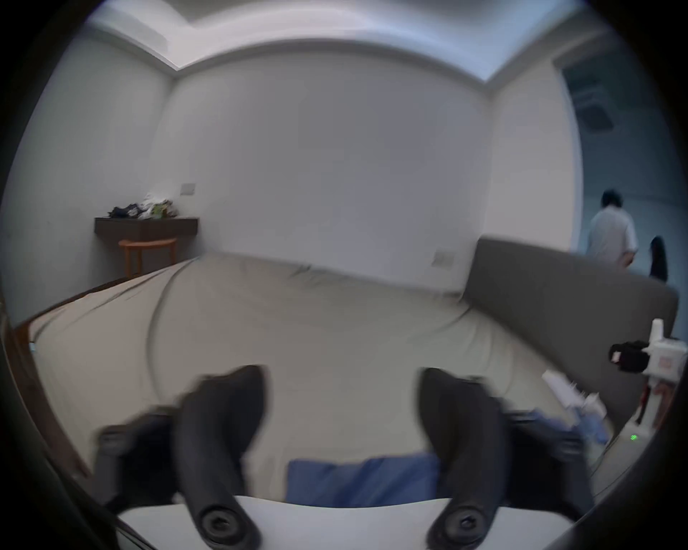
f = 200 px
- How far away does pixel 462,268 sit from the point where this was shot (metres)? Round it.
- It's about 1.4 metres away.
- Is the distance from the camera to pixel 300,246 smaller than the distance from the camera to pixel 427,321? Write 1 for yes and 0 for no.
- 0
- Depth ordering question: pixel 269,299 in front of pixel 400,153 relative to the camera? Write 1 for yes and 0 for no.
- 1
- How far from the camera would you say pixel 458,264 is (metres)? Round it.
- I'd say 1.4 metres.
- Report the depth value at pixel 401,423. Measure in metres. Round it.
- 0.4 metres from the camera.
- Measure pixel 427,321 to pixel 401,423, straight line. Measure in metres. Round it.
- Looks like 0.7 metres.
